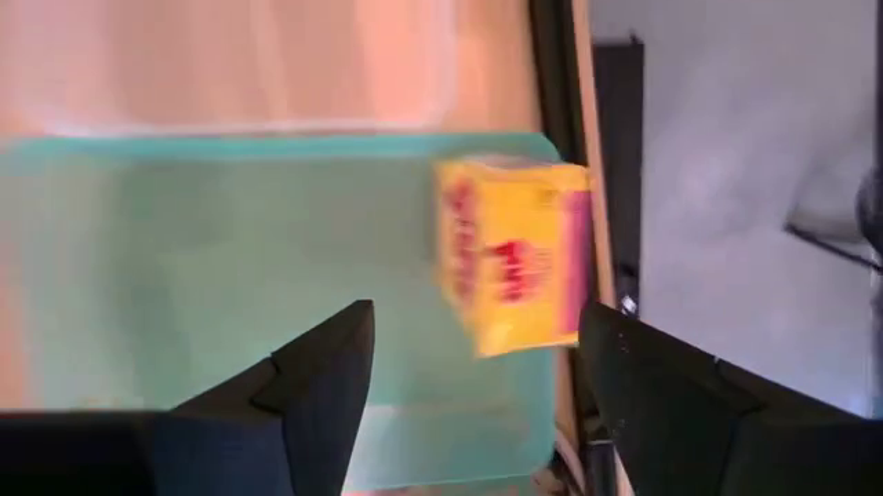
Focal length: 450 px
Input: To drop the teal tray at [197, 243] out of the shot soonest, which way should the camera pan, right or left?
Output: right
Input: If the robot grabbed at the view's centre and missed the white lid at [133, 66], on which side of the white lid at [133, 66] did that attempt land, left or right?
Output: right
